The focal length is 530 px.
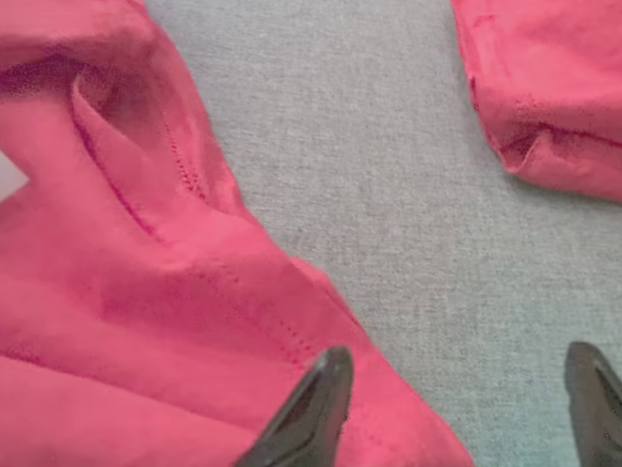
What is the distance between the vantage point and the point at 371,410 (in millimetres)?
116

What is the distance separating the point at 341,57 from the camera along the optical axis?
230 mm

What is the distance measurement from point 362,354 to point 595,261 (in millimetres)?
85

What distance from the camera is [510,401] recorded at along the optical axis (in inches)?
4.91

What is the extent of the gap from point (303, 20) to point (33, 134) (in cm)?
12.7

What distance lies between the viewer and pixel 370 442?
107mm

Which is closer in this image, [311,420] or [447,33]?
[311,420]

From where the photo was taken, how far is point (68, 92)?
181 millimetres

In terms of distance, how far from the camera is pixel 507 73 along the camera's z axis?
0.634ft

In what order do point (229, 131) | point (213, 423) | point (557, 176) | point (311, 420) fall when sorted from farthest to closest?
1. point (229, 131)
2. point (557, 176)
3. point (213, 423)
4. point (311, 420)

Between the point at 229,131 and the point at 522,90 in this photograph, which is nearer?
the point at 522,90

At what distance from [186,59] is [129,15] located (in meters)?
0.039

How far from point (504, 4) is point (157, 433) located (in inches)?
8.02

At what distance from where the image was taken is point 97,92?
0.183 m

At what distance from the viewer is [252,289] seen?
13.1cm

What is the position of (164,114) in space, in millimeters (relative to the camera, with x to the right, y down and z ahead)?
(-43, -35, 186)

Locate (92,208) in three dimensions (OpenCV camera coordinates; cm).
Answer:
(-5.3, -0.5, 15.0)

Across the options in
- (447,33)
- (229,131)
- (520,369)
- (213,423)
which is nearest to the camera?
(213,423)

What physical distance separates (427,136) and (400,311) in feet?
0.257

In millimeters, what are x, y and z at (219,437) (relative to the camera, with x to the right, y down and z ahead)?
(-18, 40, 105)

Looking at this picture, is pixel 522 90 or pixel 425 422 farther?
pixel 522 90

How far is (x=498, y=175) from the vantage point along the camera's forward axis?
0.181 meters

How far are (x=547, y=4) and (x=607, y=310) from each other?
0.127 metres
